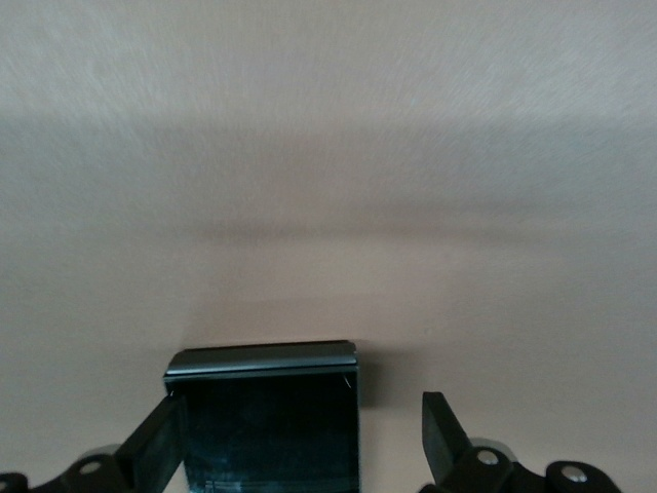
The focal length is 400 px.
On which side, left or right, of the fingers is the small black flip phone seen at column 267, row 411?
Left
